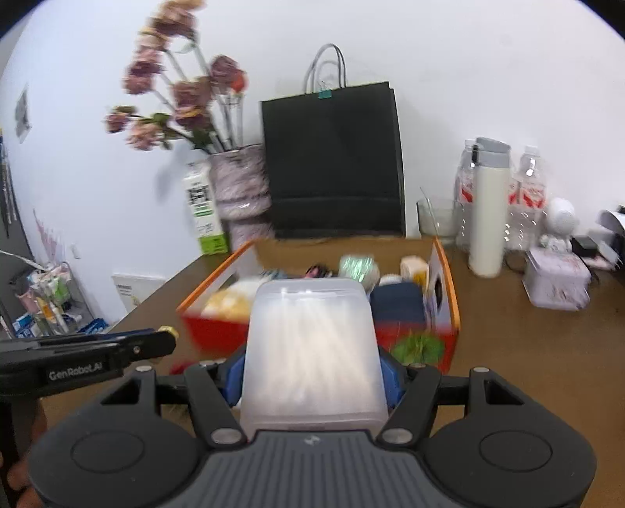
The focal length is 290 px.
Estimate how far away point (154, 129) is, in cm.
45.4
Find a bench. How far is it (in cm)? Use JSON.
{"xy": [547, 371], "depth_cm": 24.8}
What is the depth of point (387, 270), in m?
0.47
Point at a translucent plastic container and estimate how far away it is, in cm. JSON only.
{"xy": [313, 344], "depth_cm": 11.3}
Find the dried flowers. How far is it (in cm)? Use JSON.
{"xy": [175, 98], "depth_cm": 39.1}
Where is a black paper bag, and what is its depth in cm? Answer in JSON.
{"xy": [332, 164], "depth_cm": 48.2}
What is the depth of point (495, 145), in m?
0.34
